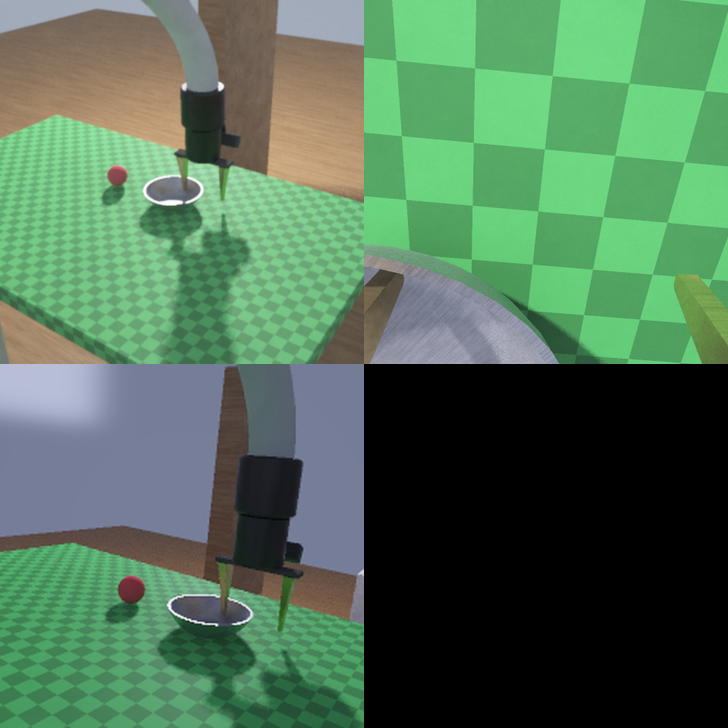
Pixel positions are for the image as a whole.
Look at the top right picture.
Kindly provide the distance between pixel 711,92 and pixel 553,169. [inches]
About 1.7 in.
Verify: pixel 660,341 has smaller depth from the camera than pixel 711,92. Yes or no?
no
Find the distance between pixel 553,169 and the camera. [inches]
It's roughly 3.7 in from the lens.
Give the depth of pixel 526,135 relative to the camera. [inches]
It's 3.6 in away.
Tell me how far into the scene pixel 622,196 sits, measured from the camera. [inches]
About 3.8 in from the camera.
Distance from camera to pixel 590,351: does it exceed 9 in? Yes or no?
no
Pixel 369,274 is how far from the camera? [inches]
About 4.1 in.
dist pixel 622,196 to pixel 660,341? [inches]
approx 2.3 in
